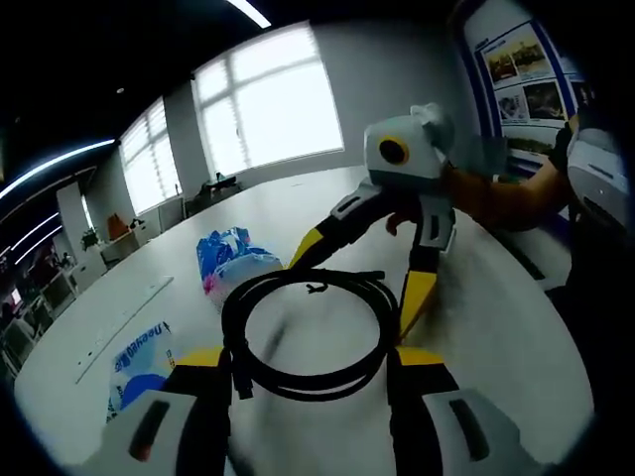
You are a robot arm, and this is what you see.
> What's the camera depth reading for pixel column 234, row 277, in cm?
23.1 cm from the camera.
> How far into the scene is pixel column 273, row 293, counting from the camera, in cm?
The depth is 24.5 cm.
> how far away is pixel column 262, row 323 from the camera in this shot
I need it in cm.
Depth: 19.9 cm.
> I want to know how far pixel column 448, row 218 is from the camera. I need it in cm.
Approximately 14.0 cm.
